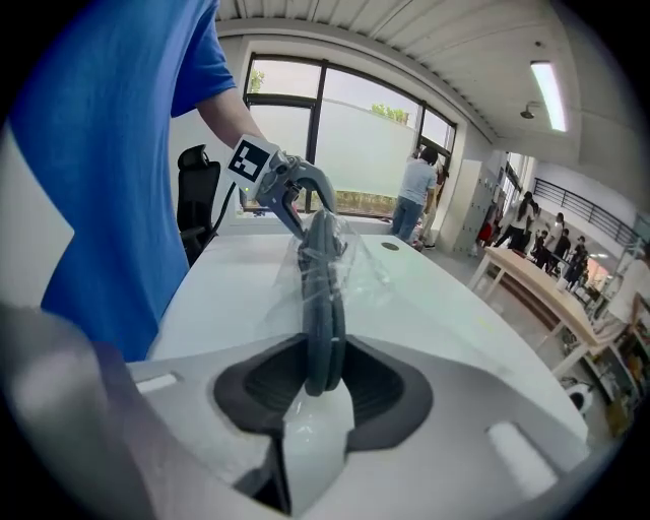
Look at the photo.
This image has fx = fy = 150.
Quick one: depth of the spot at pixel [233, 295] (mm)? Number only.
219
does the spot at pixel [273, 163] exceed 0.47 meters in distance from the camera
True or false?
false
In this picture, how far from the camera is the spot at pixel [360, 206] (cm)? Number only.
244.1
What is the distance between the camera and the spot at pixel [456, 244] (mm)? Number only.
2399
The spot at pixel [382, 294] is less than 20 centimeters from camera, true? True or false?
false
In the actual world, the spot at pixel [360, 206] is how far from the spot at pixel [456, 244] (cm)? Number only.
201.2
